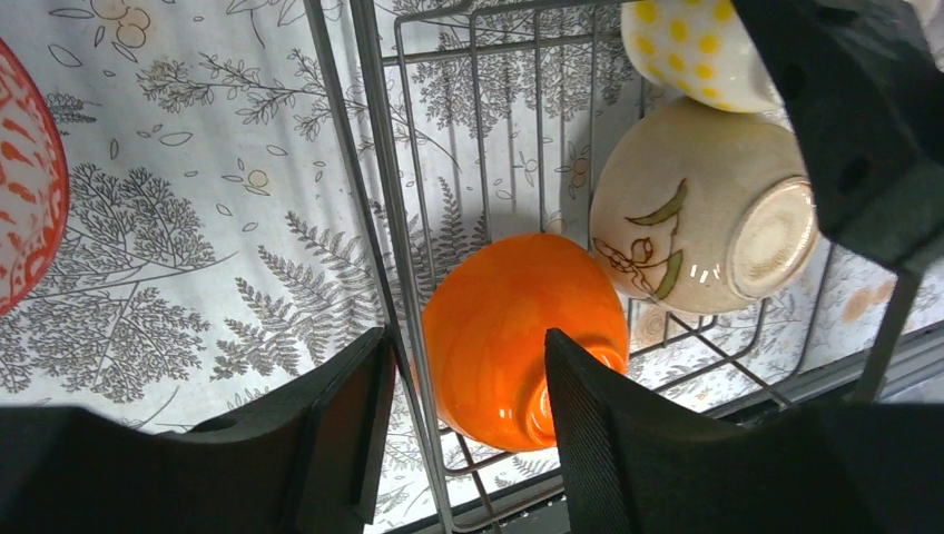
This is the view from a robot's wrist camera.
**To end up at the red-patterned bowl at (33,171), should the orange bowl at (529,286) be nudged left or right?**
Left

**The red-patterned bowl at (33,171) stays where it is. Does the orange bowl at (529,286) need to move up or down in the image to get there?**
Up

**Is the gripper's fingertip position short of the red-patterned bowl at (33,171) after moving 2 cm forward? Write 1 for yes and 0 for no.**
1

